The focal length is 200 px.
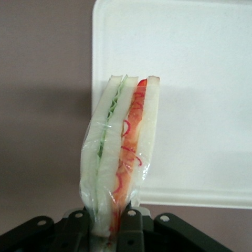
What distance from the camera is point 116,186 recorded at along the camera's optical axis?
0.406ft

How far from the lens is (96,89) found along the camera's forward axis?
26.0 centimetres

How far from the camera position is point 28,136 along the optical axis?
0.284m

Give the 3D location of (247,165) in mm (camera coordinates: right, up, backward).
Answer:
(170, -55, -270)

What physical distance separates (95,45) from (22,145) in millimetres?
166

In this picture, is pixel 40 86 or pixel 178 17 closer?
pixel 178 17

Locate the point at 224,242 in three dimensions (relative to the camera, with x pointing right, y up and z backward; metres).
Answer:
(0.154, -0.182, -0.303)

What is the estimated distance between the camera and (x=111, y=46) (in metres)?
0.247

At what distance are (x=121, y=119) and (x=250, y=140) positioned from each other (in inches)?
7.92

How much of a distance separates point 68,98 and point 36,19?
0.321 feet

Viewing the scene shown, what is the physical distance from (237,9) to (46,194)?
0.348 m

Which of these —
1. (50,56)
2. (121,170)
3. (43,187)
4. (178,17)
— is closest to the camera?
(121,170)

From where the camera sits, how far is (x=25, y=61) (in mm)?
261

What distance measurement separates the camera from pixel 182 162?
0.276 m

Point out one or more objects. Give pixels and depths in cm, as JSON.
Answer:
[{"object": "tray", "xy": [221, 104], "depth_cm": 25.4}]

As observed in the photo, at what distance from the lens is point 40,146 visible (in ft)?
0.939

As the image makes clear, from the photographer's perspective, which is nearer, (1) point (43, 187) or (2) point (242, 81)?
(2) point (242, 81)

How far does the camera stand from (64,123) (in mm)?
276
